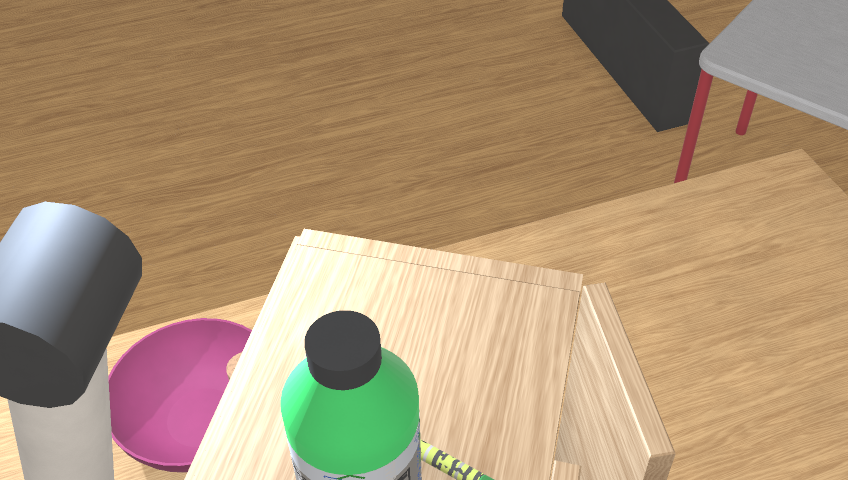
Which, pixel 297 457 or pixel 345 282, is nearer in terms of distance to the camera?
pixel 297 457

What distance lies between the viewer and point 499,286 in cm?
56.2

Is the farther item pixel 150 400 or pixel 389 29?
pixel 389 29

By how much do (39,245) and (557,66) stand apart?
2.38 meters

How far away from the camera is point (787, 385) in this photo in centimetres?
108.1

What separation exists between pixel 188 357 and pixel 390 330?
61.5 cm

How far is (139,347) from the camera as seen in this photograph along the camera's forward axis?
1062mm

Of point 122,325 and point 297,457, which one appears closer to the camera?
point 297,457

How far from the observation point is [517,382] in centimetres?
51.5

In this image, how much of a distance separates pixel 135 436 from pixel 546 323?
63.8cm

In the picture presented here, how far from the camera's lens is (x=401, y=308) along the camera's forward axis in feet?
1.81

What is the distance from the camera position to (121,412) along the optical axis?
103.1 centimetres

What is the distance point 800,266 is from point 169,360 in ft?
2.60

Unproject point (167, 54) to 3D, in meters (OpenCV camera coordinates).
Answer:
(-0.774, -0.559, 2.836)

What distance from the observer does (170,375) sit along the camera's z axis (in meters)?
1.09

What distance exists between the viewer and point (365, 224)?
2.33 m

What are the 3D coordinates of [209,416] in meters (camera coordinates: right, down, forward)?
(-0.242, 0.199, 1.059)
